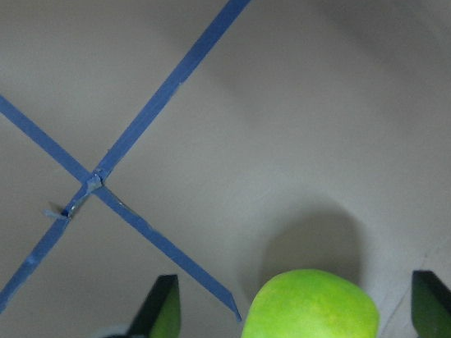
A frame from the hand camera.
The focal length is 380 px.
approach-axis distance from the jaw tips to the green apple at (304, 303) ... 5.0 cm
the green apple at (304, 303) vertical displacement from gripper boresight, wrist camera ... Down by 3.8 cm
